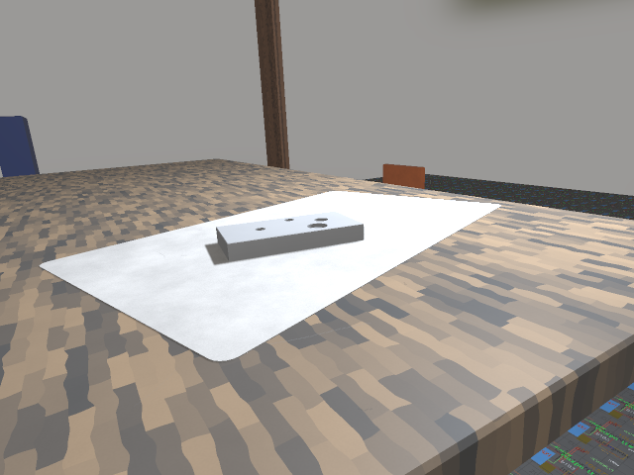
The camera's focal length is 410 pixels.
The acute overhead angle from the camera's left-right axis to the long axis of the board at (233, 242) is 22 deg.
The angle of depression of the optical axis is 16 deg.
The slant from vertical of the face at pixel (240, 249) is 0 deg.
